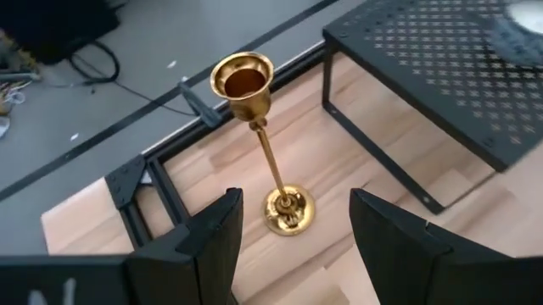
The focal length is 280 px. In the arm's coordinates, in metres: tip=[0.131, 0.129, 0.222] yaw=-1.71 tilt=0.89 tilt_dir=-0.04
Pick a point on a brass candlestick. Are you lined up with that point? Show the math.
Brass candlestick: pixel (242, 74)
Spot straight below the gripper: (310, 276)
Gap right in the image: about -0.026 m
Gap up in the image: about 0.073 m
Image right, in the arm's axes = (cos(yaw), sin(yaw)) = (cos(-1.71), sin(-1.71)) = (-0.139, -0.990)
Image up, in the arm's axes = (-sin(yaw), cos(yaw)) = (0.990, -0.139)
Move = gap right * image right + gap up * image up = -0.026 * (-0.139, -0.990) + 0.073 * (0.990, -0.139) = (0.076, 0.016) m
New position = tip + move = (0.131, 0.129) + (0.076, 0.016) = (0.207, 0.145) m
Length of the move = sqrt(0.076^2 + 0.016^2) = 0.078 m
Lined up (within 0.02 m)? 0.078 >= 0.02, so no
